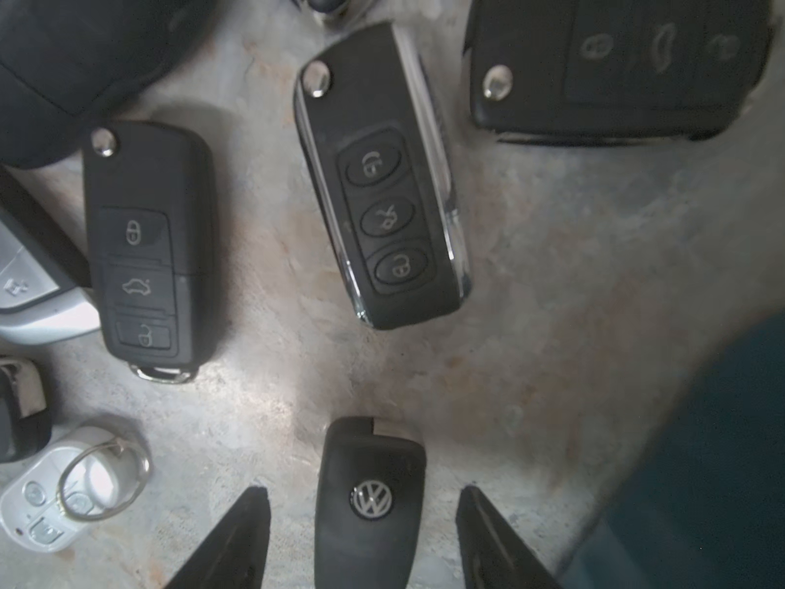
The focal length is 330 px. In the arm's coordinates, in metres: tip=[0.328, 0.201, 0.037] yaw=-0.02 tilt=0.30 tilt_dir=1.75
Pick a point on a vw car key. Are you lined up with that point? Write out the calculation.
Vw car key: pixel (369, 535)
Spot straight below the gripper: (363, 484)
Error right in the image ≈ 0.002 m
Error up in the image ≈ -0.016 m
Image right, in the arm's axes = (cos(yaw), sin(yaw)) = (cos(-0.02), sin(-0.02)) = (1.000, -0.020)
Image up, in the arm's axes = (-sin(yaw), cos(yaw)) = (0.020, 1.000)
Move = error right × image right + error up × image up = 0.002 × (1.000, -0.020) + (-0.016) × (0.020, 1.000) = (0.002, -0.016) m
New position = tip + move = (0.328, 0.201) + (0.002, -0.016) = (0.330, 0.185) m
Distance to move = √(0.002² + (-0.016)²) = 0.016 m
Lined up (within 0.02 m)? 0.016 < 0.02, so yes
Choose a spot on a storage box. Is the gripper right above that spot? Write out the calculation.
Storage box: pixel (743, 433)
Spot straight below the gripper: (363, 484)
Error right in the image ≈ 0.104 m
Error up in the image ≈ 0.022 m
Image right, in the arm's axes = (cos(yaw), sin(yaw)) = (cos(-0.02), sin(-0.02)) = (1.000, -0.020)
Image up, in the arm's axes = (-sin(yaw), cos(yaw)) = (0.020, 1.000)
Move = error right × image right + error up × image up = 0.104 × (1.000, -0.020) + 0.022 × (0.020, 1.000) = (0.104, 0.020) m
New position = tip + move = (0.328, 0.201) + (0.104, 0.020) = (0.432, 0.221) m
Distance to move = √(0.104² + 0.020²) = 0.106 m
Lined up (within 0.02 m)? 0.106 ≥ 0.02, so no
